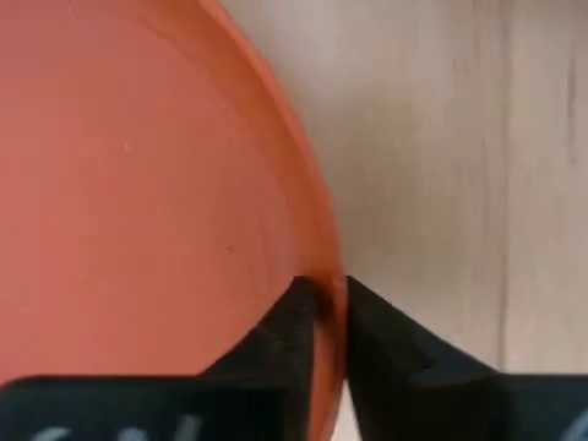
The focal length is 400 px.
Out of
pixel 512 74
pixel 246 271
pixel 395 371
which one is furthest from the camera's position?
pixel 246 271

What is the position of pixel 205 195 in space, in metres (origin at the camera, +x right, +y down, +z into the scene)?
(-0.026, -0.007, 0.114)

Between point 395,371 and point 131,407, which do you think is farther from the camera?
point 395,371

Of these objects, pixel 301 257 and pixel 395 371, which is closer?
pixel 395 371

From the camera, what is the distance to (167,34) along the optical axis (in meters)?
0.105

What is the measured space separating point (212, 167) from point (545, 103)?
87mm

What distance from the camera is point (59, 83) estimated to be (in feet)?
0.375

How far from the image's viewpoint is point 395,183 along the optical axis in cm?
10.6

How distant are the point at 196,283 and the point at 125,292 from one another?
2.5 centimetres

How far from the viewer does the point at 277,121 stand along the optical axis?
0.345 feet

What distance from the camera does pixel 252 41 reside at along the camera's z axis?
105mm

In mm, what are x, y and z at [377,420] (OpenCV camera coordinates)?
(15, 36, 71)

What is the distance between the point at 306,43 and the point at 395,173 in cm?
4.1

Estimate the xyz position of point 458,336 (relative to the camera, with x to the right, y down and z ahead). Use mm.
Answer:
(47, 33, 111)

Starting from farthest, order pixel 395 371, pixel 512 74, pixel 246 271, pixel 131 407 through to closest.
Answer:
pixel 246 271 → pixel 512 74 → pixel 395 371 → pixel 131 407

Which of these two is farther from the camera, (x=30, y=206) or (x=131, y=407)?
(x=30, y=206)

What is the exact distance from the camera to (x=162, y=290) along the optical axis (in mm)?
124

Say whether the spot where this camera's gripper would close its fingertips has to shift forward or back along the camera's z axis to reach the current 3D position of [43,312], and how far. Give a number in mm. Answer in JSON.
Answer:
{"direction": "forward", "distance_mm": 25}

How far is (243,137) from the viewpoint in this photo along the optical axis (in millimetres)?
109

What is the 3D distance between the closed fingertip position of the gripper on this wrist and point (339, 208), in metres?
0.022

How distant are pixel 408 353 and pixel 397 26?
0.078m

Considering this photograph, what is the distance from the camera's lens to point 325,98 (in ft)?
0.343

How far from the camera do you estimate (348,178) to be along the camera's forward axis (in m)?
0.108

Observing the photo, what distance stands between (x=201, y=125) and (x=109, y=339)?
0.257ft

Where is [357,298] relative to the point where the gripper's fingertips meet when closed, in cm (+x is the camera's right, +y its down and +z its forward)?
(0.4, -0.1, -2.0)

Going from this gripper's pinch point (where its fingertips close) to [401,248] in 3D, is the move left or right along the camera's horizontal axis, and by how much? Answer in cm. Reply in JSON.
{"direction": "right", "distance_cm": 2.0}

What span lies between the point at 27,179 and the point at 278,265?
0.277 feet
